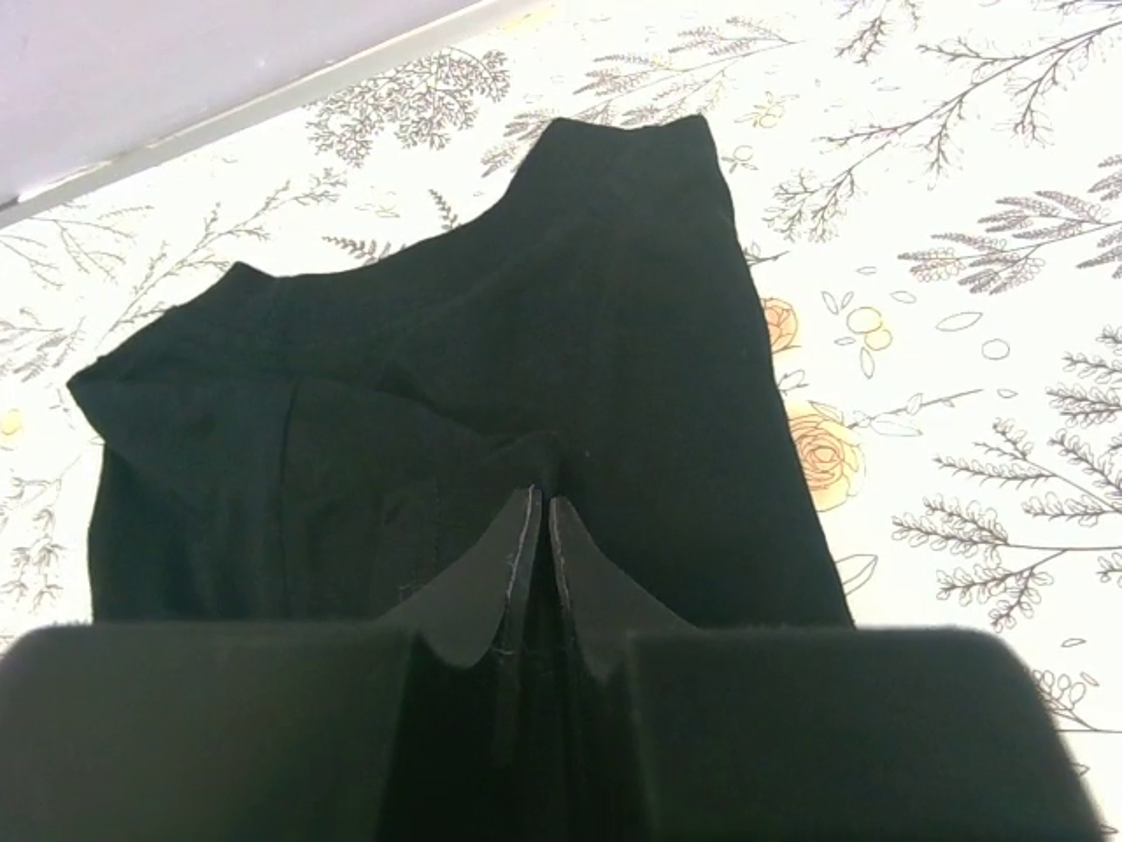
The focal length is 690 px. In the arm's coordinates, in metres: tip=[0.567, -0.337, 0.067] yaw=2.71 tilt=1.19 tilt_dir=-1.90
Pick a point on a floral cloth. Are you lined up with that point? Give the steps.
Floral cloth: at (921, 149)
Spot straight below the gripper: (582, 539)
Offset right in the picture ≈ 0.101 m
Offset up in the picture ≈ 0.106 m
Picture right, in the arm's axes = (cos(yaw), sin(yaw)) = (cos(2.71), sin(2.71)) = (-0.908, 0.418)
Picture up, in the arm's axes = (-sin(yaw), cos(yaw)) = (-0.418, -0.908)
Move = offset right × picture right + offset up × picture up = 0.101 × (-0.908, 0.418) + 0.106 × (-0.418, -0.908) = (-0.136, -0.054) m
New position = tip + move = (0.567, -0.337) + (-0.136, -0.054) = (0.431, -0.391) m
Distance to move = √((-0.136)² + (-0.054)²) = 0.146 m
Lined up (within 0.02 m)? 0.146 ≥ 0.02, so no
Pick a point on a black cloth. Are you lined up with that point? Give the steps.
Black cloth: at (318, 437)
Spot straight below the gripper: (582, 539)
Offset right in the picture ≈ -0.081 m
Offset up in the picture ≈ 0.032 m
Picture right, in the arm's axes = (cos(yaw), sin(yaw)) = (cos(2.71), sin(2.71)) = (-0.908, 0.418)
Picture up, in the arm's axes = (-sin(yaw), cos(yaw)) = (-0.418, -0.908)
Move = offset right × picture right + offset up × picture up = -0.081 × (-0.908, 0.418) + 0.032 × (-0.418, -0.908) = (0.060, -0.063) m
New position = tip + move = (0.567, -0.337) + (0.060, -0.063) = (0.627, -0.400) m
Distance to move = √(0.060² + (-0.063)²) = 0.087 m
Lined up (within 0.02 m)? 0.087 ≥ 0.02, so no
